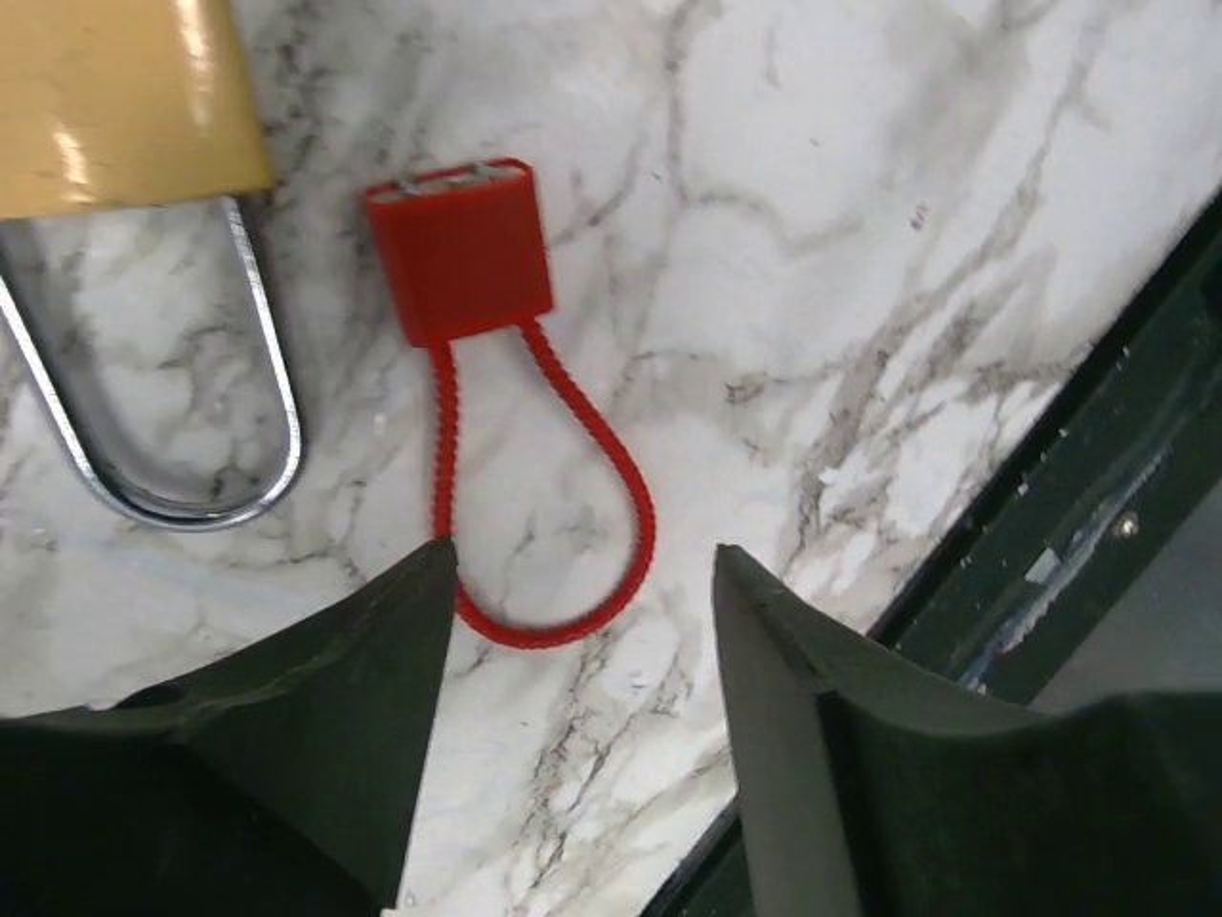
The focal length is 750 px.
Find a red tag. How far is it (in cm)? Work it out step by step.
Location: (455, 230)
Opposite edges: (444, 170), (484, 332)
Size in pixels = sqrt((484 - 444)^2 + (332 - 170)^2) = 167 px
Actual size ≈ 3.3 cm
Distance from the camera = focal length * actual size / size in pixels = 750 * 3.3 / 167 = 14.8 cm
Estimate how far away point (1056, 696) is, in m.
0.388
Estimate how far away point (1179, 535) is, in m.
0.360
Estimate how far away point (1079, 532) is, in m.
0.324
